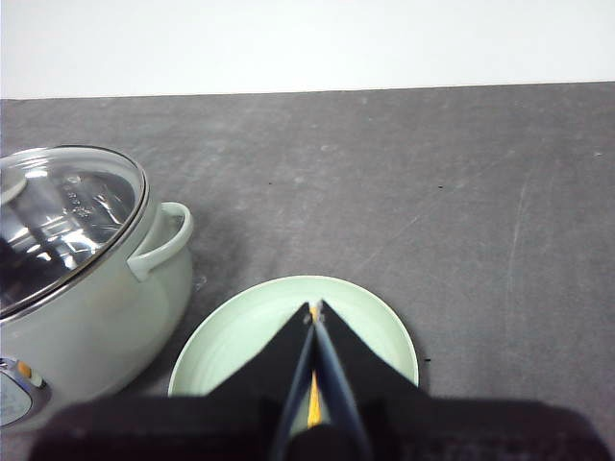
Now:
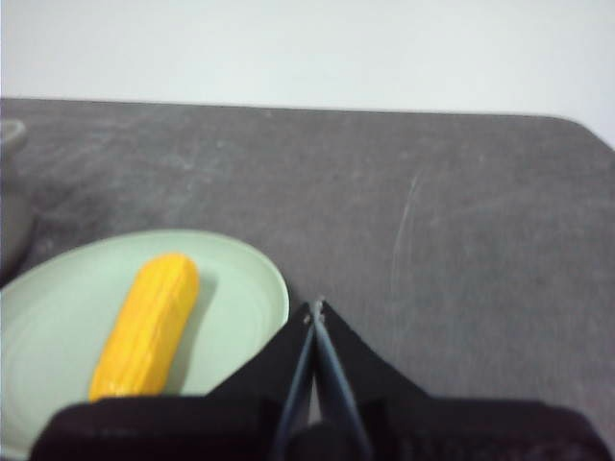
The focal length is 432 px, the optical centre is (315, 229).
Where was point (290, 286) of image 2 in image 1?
[411, 330]
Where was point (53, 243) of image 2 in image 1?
[206, 277]
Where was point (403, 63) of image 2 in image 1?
[508, 35]
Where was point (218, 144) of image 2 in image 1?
[322, 148]
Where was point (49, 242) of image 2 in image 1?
[203, 277]
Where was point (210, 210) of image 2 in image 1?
[328, 236]
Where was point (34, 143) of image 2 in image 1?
[161, 156]
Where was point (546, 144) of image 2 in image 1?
out of view
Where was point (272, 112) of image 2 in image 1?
[367, 97]
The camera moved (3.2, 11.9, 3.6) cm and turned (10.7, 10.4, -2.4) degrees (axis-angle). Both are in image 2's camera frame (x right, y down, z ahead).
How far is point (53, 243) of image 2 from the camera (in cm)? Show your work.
In image 1: (206, 277)
Lens distortion: small
Without the rotation = (206, 277) rotated by (-10.7, -10.4, 2.4) degrees = (107, 361)
Shift in y = 361 - 243 = 118 px
Pixels from centre = 361 - 229 = 132 px
Depth = (focal length · move down - pixels from centre · move ahead) / shift = (432 · 11.9 - 132 · 3.6) / 118 = (5140.8 - 475.2) / 118 = 4665.6 / 118 = 39.5 cm
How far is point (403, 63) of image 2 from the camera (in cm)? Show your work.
In image 1: (508, 35)
Lens distortion: small
Without the rotation = (508, 35) rotated by (-10.7, -10.4, 2.4) degrees = (417, 139)
Shift in y = 139 - 63 = 76 px
Pixels from centre = 139 - 229 = -90 px
Depth = (focal length · move down - pixels from centre · move ahead) / shift = (432 · 11.9 - (-90) · 3.6) / 76 = (5140.8 - (-324)) / 76 = 5464.8 / 76 = 71.9 cm
